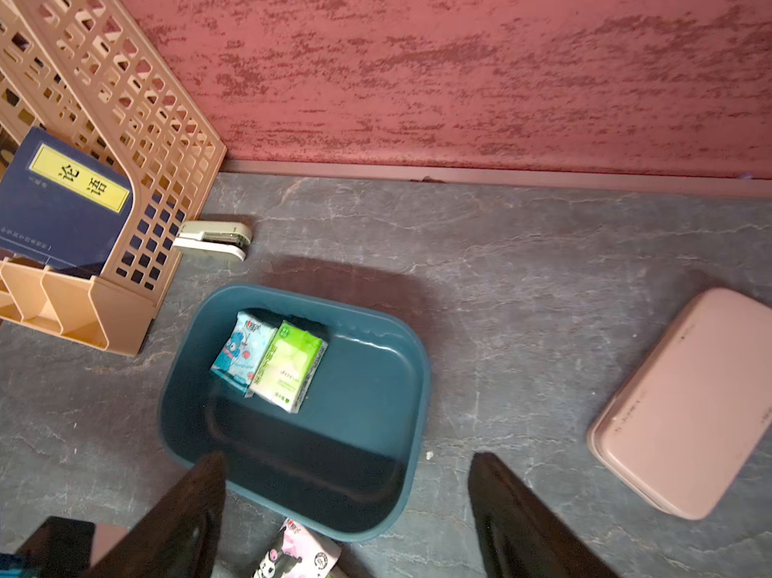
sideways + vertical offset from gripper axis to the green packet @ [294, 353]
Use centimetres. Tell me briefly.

It's 5.0 centimeters left and 11.7 centimeters down.

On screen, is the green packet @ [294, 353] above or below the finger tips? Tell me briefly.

The green packet @ [294, 353] appears above the finger tips in the camera image.

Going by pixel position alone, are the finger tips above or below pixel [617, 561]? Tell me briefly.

The finger tips appear above pixel [617, 561] in the photo.

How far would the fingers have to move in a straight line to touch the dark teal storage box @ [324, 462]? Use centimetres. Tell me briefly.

I estimate 24.8 centimeters.

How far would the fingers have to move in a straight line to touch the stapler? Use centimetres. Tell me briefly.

I estimate 38.4 centimeters.

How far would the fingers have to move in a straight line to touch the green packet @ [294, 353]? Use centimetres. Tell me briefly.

I estimate 24.4 centimeters.

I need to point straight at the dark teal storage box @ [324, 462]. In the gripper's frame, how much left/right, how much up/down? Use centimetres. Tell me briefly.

The gripper should go 1.9 centimeters left and 19.5 centimeters down.

